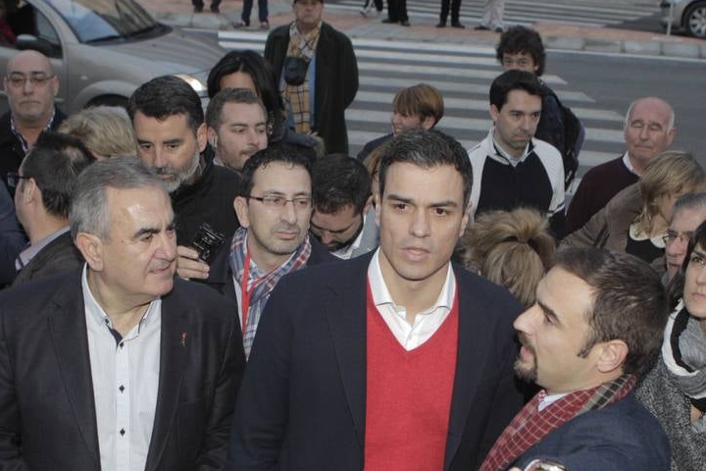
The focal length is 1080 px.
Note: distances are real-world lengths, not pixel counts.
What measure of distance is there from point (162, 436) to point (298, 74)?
4.99m

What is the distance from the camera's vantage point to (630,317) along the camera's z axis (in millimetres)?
2735

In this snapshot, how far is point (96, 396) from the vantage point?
10.9 feet

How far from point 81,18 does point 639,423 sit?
9.08 m

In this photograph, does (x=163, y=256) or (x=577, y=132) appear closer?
(x=163, y=256)

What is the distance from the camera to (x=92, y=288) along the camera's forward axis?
343 cm

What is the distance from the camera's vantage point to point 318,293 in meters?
3.13

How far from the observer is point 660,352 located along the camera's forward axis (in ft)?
12.1

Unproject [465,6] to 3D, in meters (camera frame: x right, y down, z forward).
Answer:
(2.48, -5.04, 24.07)

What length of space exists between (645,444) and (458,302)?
30.1 inches

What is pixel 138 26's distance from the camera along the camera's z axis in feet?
37.7

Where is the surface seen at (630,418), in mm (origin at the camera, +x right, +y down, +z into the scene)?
(708, 467, 2725)

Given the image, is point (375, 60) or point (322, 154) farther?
point (375, 60)

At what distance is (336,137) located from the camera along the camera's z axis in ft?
28.8

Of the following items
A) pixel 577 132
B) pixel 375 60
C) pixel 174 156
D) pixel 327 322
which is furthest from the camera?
pixel 375 60

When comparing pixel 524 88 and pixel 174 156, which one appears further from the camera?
pixel 524 88

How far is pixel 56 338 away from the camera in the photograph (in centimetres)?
332

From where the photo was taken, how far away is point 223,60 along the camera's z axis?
6.91m

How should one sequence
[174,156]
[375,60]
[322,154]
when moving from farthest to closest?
[375,60] → [322,154] → [174,156]

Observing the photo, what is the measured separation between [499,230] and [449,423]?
114 cm

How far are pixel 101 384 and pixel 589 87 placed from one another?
13.1 m

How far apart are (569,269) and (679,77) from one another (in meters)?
14.7

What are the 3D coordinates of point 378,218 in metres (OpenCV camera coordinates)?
(0.08, -0.05, 3.22)
